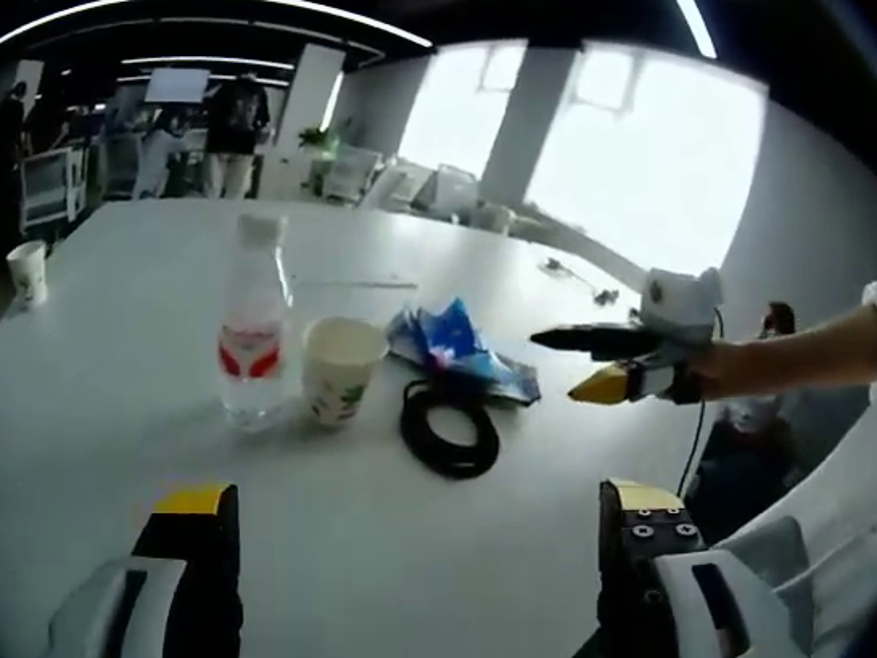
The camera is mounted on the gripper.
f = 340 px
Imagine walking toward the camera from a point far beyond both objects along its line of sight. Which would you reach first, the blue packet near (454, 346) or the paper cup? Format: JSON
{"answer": "the blue packet"}
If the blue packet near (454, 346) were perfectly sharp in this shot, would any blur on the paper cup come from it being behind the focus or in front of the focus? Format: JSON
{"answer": "in front of the focus"}
